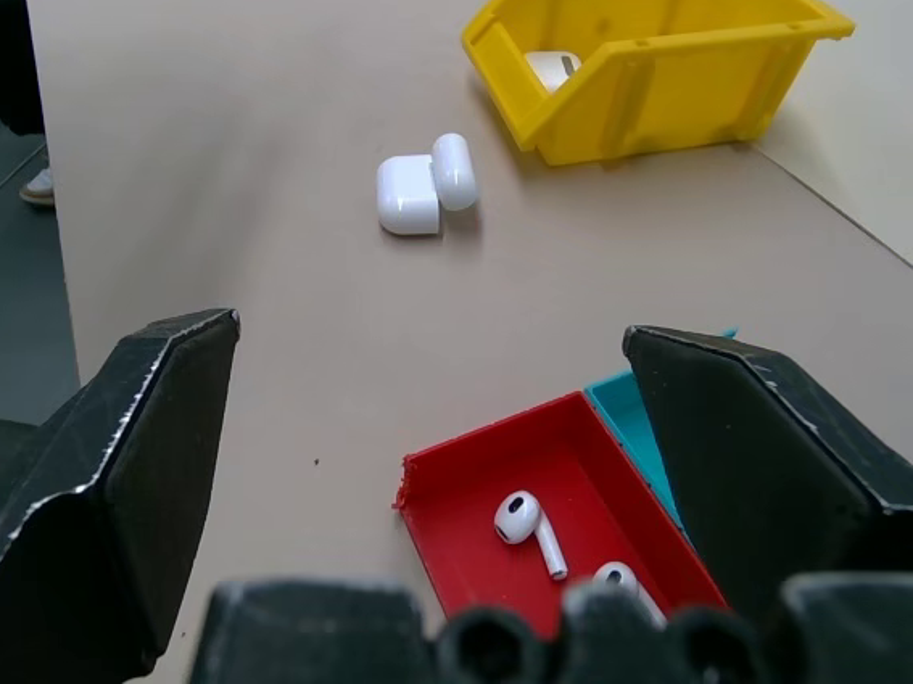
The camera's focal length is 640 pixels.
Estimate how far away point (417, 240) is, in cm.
32.9
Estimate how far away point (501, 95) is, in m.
0.368
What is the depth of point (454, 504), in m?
0.235
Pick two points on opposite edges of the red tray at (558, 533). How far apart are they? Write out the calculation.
Physical span ~ 7.9 cm
Edge pixels: (432, 581), (654, 497)
Apparent span = sqrt((654 - 432)**2 + (581 - 497)**2) = 237 px
